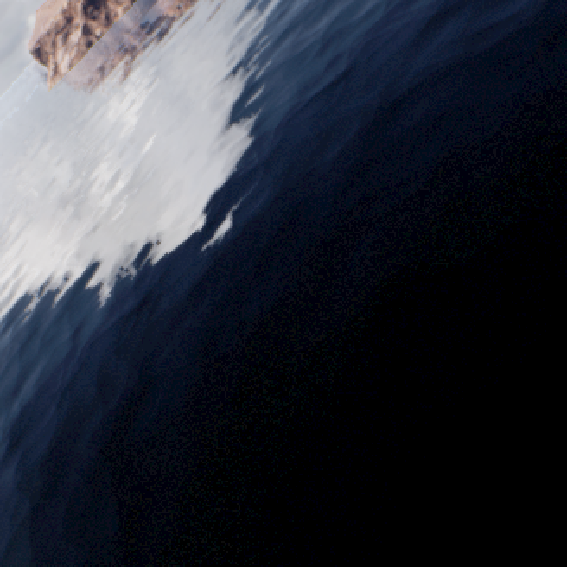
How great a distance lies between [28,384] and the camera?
3997 centimetres

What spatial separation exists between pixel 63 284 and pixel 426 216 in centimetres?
3621

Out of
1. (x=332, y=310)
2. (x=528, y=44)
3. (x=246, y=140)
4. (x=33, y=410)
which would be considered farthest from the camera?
(x=246, y=140)

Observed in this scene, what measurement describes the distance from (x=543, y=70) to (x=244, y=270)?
16.4 metres

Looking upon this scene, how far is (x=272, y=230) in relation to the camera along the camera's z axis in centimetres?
3030

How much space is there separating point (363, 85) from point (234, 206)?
10.7 metres

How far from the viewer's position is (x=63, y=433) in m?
32.0

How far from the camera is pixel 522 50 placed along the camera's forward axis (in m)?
25.5

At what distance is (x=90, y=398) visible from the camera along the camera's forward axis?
32397 mm

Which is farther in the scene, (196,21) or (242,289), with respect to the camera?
(196,21)

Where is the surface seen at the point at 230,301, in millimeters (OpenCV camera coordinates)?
(-2818, 976, 28770)

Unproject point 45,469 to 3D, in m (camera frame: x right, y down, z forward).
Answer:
(-13.62, 10.63, 30.78)

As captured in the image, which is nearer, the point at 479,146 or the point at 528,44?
the point at 479,146

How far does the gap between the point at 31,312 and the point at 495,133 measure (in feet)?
138

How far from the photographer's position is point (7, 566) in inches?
1080

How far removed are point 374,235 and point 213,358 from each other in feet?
31.5

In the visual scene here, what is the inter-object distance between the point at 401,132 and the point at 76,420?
2413cm

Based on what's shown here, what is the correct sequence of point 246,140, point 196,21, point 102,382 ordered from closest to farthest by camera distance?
point 102,382 → point 246,140 → point 196,21

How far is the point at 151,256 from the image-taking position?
39.2 meters

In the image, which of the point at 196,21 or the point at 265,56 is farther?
the point at 196,21

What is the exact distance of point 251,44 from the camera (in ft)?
178

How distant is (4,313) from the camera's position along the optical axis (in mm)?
55249

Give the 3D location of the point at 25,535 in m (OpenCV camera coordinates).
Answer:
(-13.58, 13.18, 28.10)
